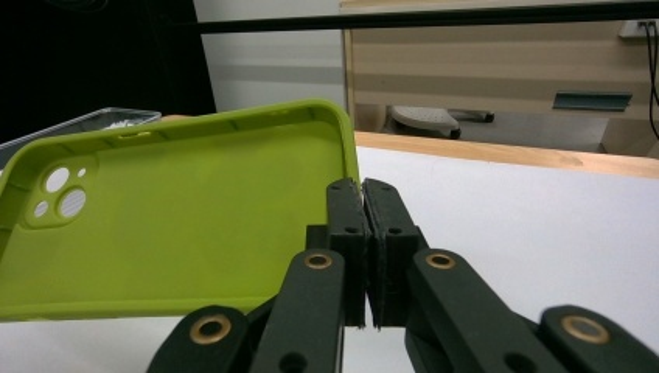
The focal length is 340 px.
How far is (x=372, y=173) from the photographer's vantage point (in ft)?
1.237

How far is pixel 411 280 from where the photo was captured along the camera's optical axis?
7.0 cm

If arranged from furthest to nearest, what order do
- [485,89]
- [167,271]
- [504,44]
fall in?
[485,89] > [504,44] > [167,271]

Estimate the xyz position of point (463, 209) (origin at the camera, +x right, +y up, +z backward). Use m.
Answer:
(0.124, -0.021, -0.309)

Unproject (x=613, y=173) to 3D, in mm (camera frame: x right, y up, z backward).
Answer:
(310, 14, -365)

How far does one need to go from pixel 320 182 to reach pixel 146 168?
74 millimetres

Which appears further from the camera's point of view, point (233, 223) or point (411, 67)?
point (411, 67)

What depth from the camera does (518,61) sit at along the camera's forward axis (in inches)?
47.28

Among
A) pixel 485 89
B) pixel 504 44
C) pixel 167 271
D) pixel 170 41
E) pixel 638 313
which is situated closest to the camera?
pixel 167 271

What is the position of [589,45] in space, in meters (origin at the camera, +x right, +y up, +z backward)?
(0.851, 0.458, -1.094)

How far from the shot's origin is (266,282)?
0.319 feet

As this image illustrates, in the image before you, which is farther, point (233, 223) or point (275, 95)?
point (275, 95)

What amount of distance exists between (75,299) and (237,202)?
0.195ft

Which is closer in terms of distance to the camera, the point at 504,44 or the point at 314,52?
the point at 504,44

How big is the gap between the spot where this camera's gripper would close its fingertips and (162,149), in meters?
0.082

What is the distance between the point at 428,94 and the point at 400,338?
133.1cm

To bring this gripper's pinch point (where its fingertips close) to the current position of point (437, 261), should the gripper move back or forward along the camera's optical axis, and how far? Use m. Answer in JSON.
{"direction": "back", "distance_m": 0.042}

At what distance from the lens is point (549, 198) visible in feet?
1.020

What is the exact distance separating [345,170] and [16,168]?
0.141m

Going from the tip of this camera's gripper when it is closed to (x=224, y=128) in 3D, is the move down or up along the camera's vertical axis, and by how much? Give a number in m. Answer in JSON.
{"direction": "up", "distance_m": 0.028}

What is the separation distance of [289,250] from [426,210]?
235mm

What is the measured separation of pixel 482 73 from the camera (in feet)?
4.173

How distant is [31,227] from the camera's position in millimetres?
133

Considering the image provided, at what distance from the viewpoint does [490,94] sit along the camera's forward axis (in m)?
1.299

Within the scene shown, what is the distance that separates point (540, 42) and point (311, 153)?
4.425 feet

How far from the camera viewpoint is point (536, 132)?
6.066 feet

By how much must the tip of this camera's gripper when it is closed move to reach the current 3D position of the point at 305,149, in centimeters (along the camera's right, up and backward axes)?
(-1.7, 1.9, -0.3)
